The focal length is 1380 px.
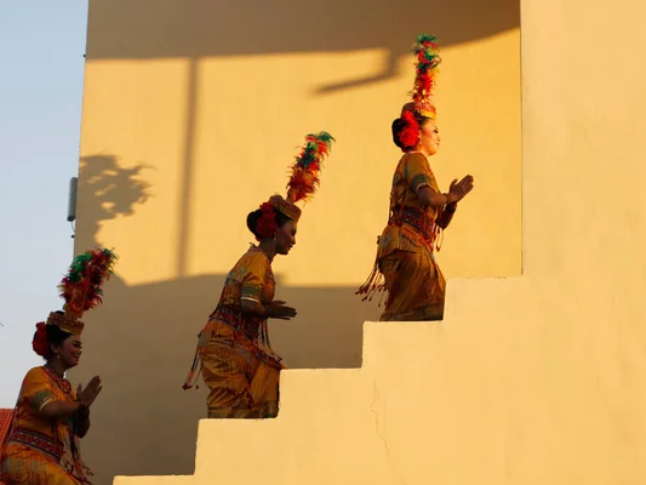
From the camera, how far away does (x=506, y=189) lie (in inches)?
401

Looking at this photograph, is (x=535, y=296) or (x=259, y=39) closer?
(x=535, y=296)

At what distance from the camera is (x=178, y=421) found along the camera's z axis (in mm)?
9980

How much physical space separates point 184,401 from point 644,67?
14.7 ft

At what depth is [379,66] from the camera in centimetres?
1044

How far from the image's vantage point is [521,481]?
263 inches

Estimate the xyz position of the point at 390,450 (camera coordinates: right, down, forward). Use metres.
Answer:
(0.34, 1.03, 6.84)

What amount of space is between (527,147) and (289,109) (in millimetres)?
3606

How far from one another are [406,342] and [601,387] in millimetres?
978

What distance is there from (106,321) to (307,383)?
3.52 metres

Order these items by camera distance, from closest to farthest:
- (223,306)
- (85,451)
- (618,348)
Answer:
(618,348)
(223,306)
(85,451)

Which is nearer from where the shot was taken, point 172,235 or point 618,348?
point 618,348

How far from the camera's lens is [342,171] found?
10282 millimetres

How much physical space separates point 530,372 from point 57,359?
305 centimetres

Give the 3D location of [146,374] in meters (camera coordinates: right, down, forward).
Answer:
(-1.29, 0.96, 10.07)

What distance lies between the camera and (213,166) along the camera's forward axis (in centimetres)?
1036

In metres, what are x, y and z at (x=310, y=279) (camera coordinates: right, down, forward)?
(-0.09, 0.27, 10.10)

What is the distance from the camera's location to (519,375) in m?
6.79

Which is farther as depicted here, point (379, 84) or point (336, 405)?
point (379, 84)

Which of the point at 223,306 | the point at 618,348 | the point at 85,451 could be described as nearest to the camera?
the point at 618,348

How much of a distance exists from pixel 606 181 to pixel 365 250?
338 centimetres

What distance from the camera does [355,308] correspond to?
10.0m

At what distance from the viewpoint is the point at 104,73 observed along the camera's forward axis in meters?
10.6
